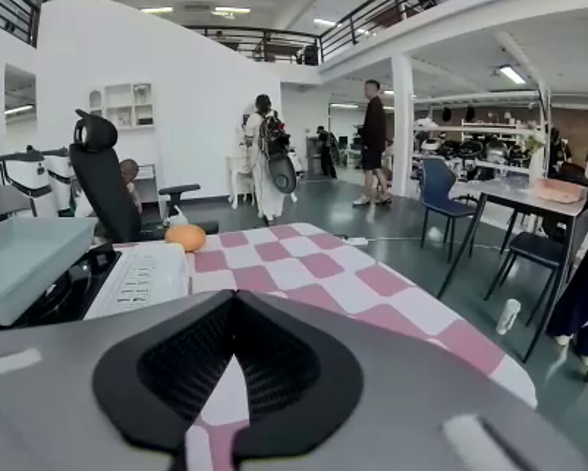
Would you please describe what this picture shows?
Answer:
A wide-angle view from a black gripper looks over a pink and white checkered table with a round orange object on it, in a large white-walled room with chairs, shelves and a few people in the background.
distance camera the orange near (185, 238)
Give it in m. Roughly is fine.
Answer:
About 0.4 m
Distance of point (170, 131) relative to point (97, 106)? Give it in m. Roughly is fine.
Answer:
About 1.2 m
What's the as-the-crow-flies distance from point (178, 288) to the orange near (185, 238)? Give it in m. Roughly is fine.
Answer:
About 0.2 m
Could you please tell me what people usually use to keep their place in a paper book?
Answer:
A bookmark
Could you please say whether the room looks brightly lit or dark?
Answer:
Brightly lit
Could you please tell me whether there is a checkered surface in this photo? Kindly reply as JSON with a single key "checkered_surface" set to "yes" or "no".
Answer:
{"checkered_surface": "yes"}
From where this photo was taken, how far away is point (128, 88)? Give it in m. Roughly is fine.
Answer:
About 2.1 m
